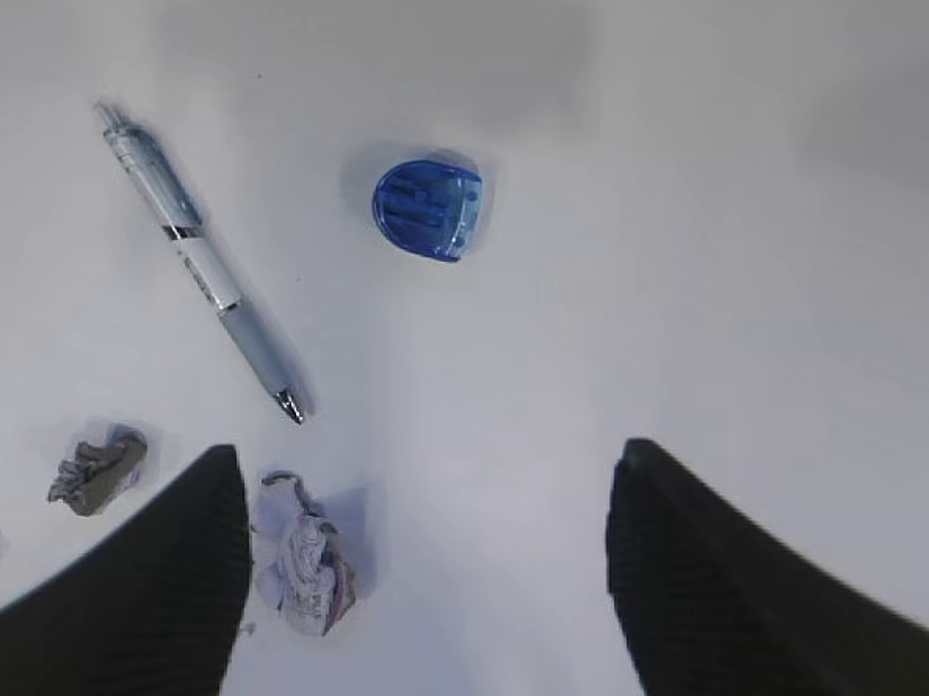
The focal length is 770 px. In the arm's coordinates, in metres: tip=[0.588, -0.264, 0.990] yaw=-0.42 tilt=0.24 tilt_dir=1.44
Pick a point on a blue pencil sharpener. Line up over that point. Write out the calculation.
Blue pencil sharpener: pixel (425, 203)
Going straight down, the gripper lands at: (447, 270)
Error right in the image ≈ -0.008 m
Error up in the image ≈ 0.028 m
Image right, in the arm's axes = (cos(yaw), sin(yaw)) = (cos(-0.42), sin(-0.42)) = (0.913, -0.408)
Image up, in the arm's axes = (-sin(yaw), cos(yaw)) = (0.408, 0.913)
Move = error right × image right + error up × image up = -0.008 × (0.913, -0.408) + 0.028 × (0.408, 0.913) = (0.004, 0.029) m
New position = tip + move = (0.588, -0.264) + (0.004, 0.029) = (0.592, -0.235) m
Length of the move = √(0.004² + 0.029²) = 0.029 m
Lined up to begin with (within 0.02 m)? 0.029 ≥ 0.02, so no
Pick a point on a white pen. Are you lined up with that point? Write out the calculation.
White pen: pixel (137, 151)
Going straight down, the gripper lands at: (447, 270)
Error right in the image ≈ -0.122 m
Error up in the image ≈ 0.047 m
Image right, in the arm's axes = (cos(yaw), sin(yaw)) = (cos(-0.42), sin(-0.42)) = (0.913, -0.408)
Image up, in the arm's axes = (-sin(yaw), cos(yaw)) = (0.408, 0.913)
Move = error right × image right + error up × image up = -0.122 × (0.913, -0.408) + 0.047 × (0.408, 0.913) = (-0.092, 0.093) m
New position = tip + move = (0.588, -0.264) + (-0.092, 0.093) = (0.496, -0.171) m
Length of the move = √((-0.092)² + 0.093²) = 0.131 m
Lined up (within 0.02 m)? 0.131 ≥ 0.02, so no
